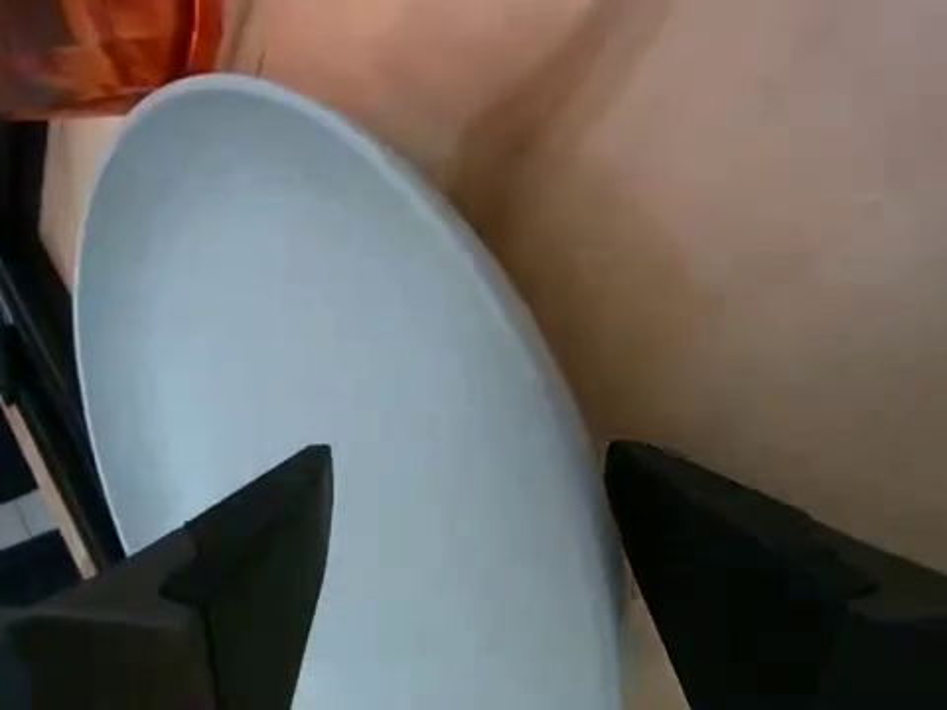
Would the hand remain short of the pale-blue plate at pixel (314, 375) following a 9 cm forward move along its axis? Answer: no
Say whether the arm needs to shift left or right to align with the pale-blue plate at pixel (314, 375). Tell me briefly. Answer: I'm going with left.
